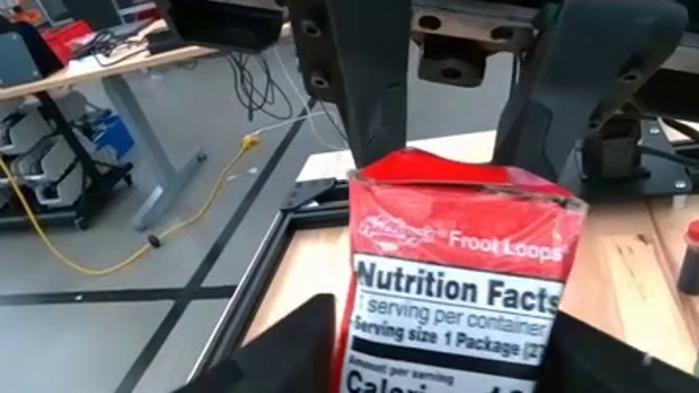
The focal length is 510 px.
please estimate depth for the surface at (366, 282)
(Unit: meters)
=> 0.08 m
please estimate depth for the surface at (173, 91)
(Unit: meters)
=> 4.40 m
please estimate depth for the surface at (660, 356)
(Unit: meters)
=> 0.35 m
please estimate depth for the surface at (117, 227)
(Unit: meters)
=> 2.68 m
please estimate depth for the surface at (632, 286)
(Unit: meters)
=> 0.41 m
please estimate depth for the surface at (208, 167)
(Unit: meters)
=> 3.00 m
